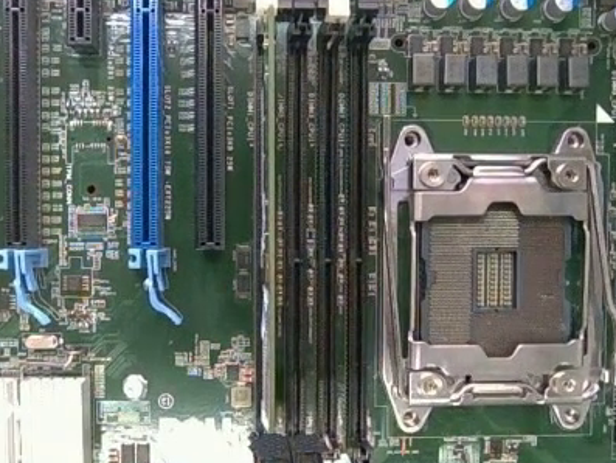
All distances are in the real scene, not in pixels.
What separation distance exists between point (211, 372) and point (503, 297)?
3.99 inches

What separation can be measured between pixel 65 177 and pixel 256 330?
81mm

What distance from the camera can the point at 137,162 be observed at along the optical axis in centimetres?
19.4

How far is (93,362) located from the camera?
197 millimetres

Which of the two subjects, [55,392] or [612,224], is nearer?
[55,392]

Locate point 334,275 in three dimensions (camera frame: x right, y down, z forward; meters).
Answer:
(0.009, 0.015, 0.205)

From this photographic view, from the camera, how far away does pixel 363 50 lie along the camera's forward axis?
20.5cm

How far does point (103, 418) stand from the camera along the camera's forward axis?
197mm

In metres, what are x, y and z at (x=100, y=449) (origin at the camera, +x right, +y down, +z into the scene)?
(-0.070, 0.073, 0.197)

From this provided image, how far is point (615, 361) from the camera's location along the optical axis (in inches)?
8.30

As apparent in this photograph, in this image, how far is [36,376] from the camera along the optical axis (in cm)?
19.2

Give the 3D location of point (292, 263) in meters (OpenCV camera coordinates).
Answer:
(-0.005, 0.011, 0.204)

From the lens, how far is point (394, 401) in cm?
20.6

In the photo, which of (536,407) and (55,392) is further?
(536,407)

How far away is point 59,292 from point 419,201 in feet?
0.40

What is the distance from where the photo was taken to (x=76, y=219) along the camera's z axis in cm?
19.8

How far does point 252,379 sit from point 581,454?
117 millimetres

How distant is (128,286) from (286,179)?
0.209 feet

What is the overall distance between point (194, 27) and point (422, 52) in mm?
76

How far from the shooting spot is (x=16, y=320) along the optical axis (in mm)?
195
